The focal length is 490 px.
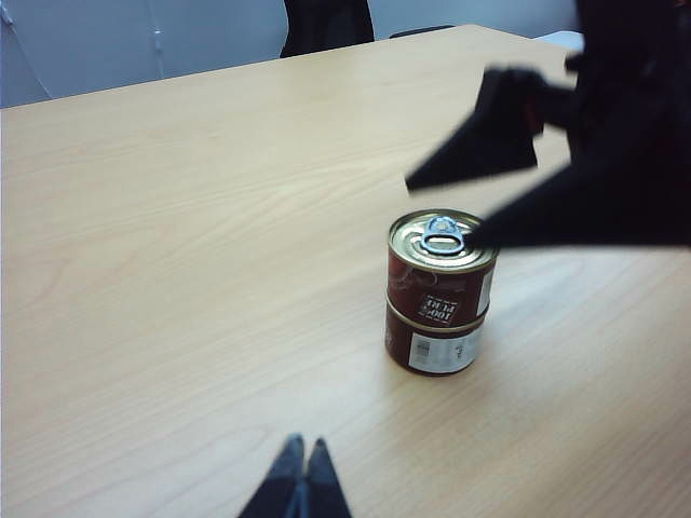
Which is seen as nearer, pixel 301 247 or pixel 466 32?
pixel 301 247

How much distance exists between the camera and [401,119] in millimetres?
566

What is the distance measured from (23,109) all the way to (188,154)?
274 millimetres

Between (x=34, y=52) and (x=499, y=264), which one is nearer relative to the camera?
(x=499, y=264)

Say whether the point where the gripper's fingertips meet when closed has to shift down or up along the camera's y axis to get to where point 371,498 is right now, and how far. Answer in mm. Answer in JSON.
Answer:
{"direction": "down", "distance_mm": 66}

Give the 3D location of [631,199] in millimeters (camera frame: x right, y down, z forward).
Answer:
(106, -23, 189)

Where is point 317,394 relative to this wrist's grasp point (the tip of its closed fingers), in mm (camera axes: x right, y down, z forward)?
(-10, 33, 163)

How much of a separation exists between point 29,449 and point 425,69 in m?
0.661

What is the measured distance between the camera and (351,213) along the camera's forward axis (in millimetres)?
403

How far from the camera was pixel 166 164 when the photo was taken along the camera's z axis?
476 mm

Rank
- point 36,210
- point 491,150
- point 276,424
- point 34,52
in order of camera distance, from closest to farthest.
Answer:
point 276,424
point 491,150
point 36,210
point 34,52

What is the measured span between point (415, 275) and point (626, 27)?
0.433 feet

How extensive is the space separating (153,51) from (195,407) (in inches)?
72.33

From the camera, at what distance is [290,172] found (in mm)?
464

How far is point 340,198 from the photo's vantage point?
0.423 meters

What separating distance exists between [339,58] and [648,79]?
0.653 meters

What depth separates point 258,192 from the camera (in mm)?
431

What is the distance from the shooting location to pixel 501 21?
228.3 cm

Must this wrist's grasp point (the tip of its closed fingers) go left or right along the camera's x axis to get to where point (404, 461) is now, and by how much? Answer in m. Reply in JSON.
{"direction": "right", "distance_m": 0.032}

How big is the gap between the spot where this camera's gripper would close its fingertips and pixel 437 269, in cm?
13.4

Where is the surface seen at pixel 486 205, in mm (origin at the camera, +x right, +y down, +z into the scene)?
(111, -46, 412)

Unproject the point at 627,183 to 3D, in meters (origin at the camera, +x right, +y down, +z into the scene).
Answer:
(0.104, -0.029, 0.187)

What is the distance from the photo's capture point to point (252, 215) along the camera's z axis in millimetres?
401

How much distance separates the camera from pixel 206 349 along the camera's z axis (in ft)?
0.932

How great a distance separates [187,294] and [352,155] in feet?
0.772

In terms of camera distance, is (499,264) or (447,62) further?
(447,62)

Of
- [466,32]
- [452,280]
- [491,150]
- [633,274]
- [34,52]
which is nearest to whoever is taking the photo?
[452,280]
